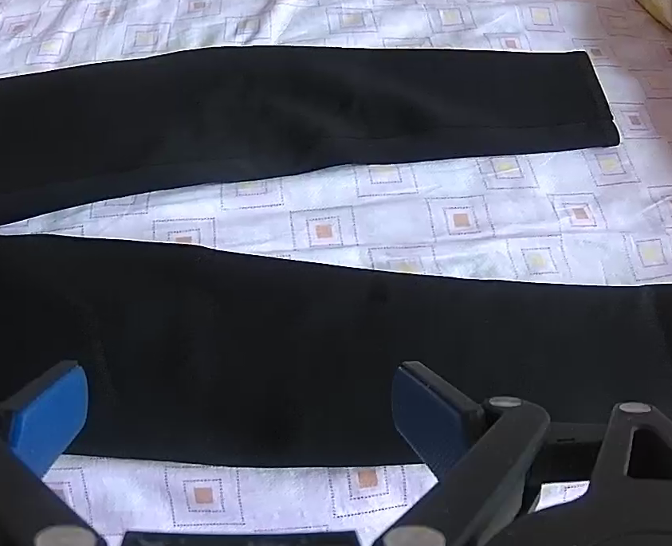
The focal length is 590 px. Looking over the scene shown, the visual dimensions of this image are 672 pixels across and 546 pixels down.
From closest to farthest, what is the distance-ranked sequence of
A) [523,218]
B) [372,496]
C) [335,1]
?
1. [372,496]
2. [523,218]
3. [335,1]

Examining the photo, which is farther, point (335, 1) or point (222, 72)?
point (335, 1)

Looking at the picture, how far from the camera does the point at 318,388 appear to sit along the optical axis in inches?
11.24

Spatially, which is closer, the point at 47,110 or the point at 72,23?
the point at 47,110

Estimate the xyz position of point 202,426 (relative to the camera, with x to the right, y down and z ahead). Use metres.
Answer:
(-0.063, 0.075, 0.277)

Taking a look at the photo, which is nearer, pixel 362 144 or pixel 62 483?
pixel 62 483

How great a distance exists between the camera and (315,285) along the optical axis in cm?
31.8

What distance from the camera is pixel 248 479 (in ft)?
0.877

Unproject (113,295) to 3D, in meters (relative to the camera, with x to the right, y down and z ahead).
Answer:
(-0.123, 0.013, 0.314)

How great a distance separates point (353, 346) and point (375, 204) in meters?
0.101

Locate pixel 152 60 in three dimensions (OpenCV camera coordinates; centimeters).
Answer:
(-13.6, -16.1, 41.3)

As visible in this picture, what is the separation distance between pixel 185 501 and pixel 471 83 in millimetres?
329

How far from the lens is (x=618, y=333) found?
28.8 cm

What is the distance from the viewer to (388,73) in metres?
0.411

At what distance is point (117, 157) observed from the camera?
0.368 metres

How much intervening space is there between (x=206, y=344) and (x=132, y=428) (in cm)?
5.8

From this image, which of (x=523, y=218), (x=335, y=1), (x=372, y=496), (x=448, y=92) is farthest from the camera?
(x=335, y=1)

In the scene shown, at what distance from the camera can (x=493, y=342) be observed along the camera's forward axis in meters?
0.291

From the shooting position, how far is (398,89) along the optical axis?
0.401 metres

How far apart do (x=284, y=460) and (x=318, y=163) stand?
189 mm

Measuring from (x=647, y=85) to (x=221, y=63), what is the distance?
1.103 feet

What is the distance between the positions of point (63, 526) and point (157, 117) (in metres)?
0.368

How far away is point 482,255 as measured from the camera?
1.083ft
